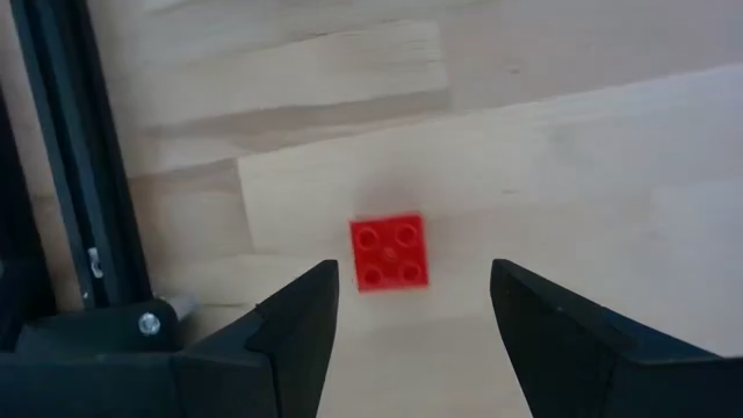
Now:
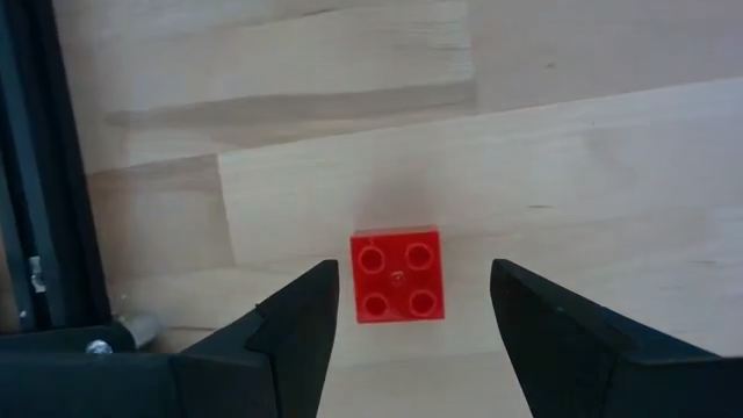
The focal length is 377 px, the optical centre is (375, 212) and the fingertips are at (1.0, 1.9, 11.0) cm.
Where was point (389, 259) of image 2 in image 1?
[382, 238]
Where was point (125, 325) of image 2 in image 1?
[168, 302]
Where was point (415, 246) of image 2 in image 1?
[403, 228]
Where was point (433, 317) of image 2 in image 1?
[421, 285]
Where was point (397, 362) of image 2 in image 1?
[394, 326]
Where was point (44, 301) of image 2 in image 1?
[102, 284]
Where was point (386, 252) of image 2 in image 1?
[379, 233]
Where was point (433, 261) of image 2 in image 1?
[419, 239]
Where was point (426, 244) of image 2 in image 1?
[412, 226]
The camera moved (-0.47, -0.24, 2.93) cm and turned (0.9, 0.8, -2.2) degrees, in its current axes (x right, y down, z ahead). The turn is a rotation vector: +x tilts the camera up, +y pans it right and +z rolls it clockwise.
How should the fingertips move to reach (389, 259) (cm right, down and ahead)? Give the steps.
Same point in image 1: (382, 238)
Lens distortion: small
With the camera's turn undone = (382, 238) rotated by (-0.9, -0.8, 2.2) degrees = (376, 244)
Shift in y = 244 - 259 = -15 px
Pixels from centre = 244 - 212 = 32 px
Depth = (focal length * move down - pixels from centre * move ahead) / shift = (377 * (-0.24) - 32 * 2.93) / (-15) = (-90.48 - 93.76) / (-15) = -184.24 / (-15) = 12.3 cm
Right of the camera = (x - centre x) * depth / focal length = (389 - 375) * 12.3 / 377 = 0.5 cm
Down from the camera = (y - centre y) * depth / focal length = (259 - 212) * 12.3 / 377 = 1.5 cm
Offset = (right, down, depth) - fingertips = (0.5, 1.5, 12.3) - (1.0, 1.9, 11.0) = (-0.5, -0.4, 1.3) cm
Between the fingers? maybe
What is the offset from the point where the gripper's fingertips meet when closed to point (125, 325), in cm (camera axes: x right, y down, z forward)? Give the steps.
Same point in image 1: (168, 302)
Lens distortion: small
With the camera's turn undone = (168, 302) rotated by (-0.9, -0.8, 2.2) degrees = (157, 301)
Shift in x = 157 - 125 = 32 px
Pixels from centre = 157 - 375 = -218 px
Depth = (focal length * move right - pixels from centre * move ahead) / shift = (377 * (-0.47) - (-218) * 2.93) / 32 = (-177.19 - (-638.74)) / 32 = 461.55 / 32 = 14.4 cm
Right of the camera = (x - centre x) * depth / focal length = (125 - 375) * 14.4 / 377 = -9.5 cm
Down from the camera = (y - centre y) * depth / focal length = (325 - 212) * 14.4 / 377 = 4.3 cm
Offset = (right, down, depth) - fingertips = (-9.5, 4.3, 14.4) - (1.0, 1.9, 11.0) = (-10.5, 2.4, 3.4) cm
Between the fingers? no
